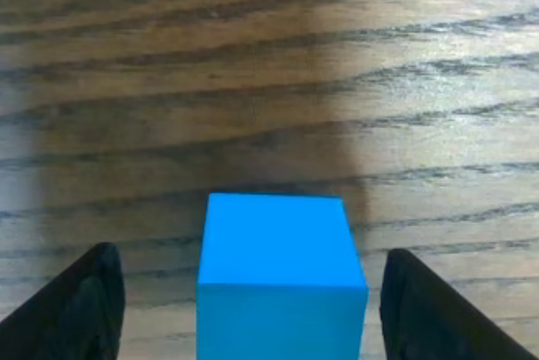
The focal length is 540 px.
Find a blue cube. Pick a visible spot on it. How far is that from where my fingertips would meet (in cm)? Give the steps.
Where the fingertips would meet: at (250, 276), depth ≈ 9.9 cm
Blue cube: at (281, 287), depth ≈ 7.8 cm
Ahead = object depth - fingertip depth = 7.8 - 9.9 = -2.1 cm
Right of the fingertips ≈ 0.4 cm
Down from the fingertips ≈ -0.5 cm
Total distance = √(ahead² + right² + down²) = √((-2.1)² + 0.4² + (-0.5)²) = 2.2 cm
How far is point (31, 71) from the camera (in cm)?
9.3
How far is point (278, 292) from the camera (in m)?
0.079
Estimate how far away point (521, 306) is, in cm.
11.1
